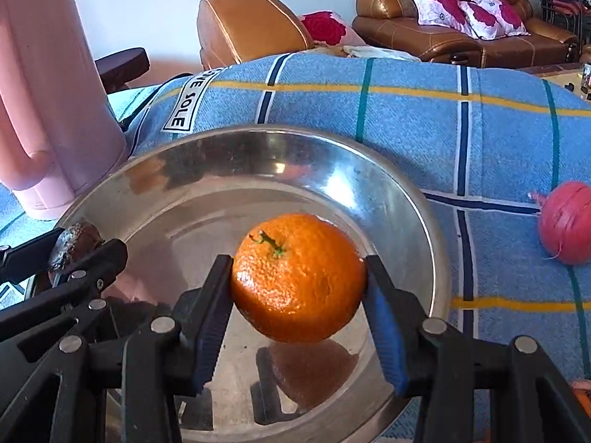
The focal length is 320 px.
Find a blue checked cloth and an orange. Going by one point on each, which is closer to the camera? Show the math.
Blue checked cloth: at (480, 139), depth ≈ 20.3 cm
Orange: at (299, 274), depth ≈ 9.5 cm
Depths: 9.5 < 20.3
Closer to the camera: orange
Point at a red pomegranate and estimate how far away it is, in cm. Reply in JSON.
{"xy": [568, 215], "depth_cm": 13.4}
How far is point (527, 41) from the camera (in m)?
1.88
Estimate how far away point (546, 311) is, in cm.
12.7
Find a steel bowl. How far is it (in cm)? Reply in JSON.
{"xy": [182, 203], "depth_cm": 23.0}
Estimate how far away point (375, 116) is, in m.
0.23
